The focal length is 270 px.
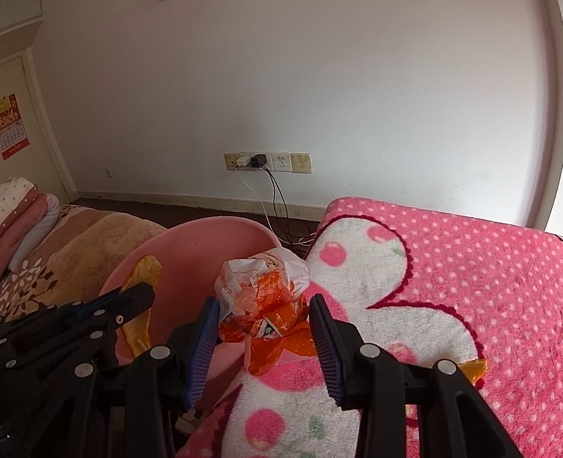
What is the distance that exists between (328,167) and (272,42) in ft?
1.773

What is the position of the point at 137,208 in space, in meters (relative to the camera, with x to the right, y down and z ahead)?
(-1.042, -0.156, 1.719)

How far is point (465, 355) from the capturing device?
0.161 metres

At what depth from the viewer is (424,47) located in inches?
23.47

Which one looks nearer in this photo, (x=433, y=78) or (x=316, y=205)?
(x=433, y=78)

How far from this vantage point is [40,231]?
41.9 centimetres

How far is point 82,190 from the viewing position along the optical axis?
2.248 meters

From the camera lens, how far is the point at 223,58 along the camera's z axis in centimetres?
91.0

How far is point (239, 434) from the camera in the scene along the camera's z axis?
14.2 cm

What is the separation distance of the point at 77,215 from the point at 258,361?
1.949ft

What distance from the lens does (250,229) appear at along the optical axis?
1.038 feet

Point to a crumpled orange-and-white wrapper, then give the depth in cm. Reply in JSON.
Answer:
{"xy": [264, 297], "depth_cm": 11.7}

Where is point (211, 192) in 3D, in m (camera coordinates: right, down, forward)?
(-0.386, -0.202, 1.413)

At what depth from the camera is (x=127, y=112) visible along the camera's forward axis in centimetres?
131.8

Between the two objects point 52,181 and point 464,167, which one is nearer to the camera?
point 464,167

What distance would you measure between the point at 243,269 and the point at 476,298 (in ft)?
0.749

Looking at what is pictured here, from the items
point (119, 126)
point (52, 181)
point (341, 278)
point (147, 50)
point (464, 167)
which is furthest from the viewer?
point (52, 181)

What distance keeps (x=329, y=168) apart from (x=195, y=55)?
2.533ft
